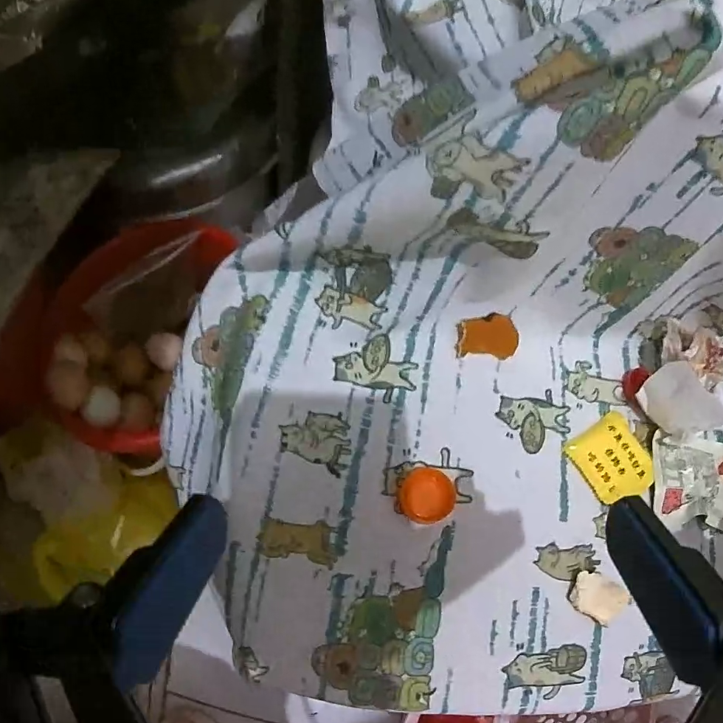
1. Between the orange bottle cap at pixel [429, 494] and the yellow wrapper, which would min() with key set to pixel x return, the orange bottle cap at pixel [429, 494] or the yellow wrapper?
The orange bottle cap
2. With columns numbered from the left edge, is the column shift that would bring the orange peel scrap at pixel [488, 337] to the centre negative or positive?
Negative
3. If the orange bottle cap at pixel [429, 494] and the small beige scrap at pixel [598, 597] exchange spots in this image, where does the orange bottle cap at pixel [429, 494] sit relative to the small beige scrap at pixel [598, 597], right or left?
Right
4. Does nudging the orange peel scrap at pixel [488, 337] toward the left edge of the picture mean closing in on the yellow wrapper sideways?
No
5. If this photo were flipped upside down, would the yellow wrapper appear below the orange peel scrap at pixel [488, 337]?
No
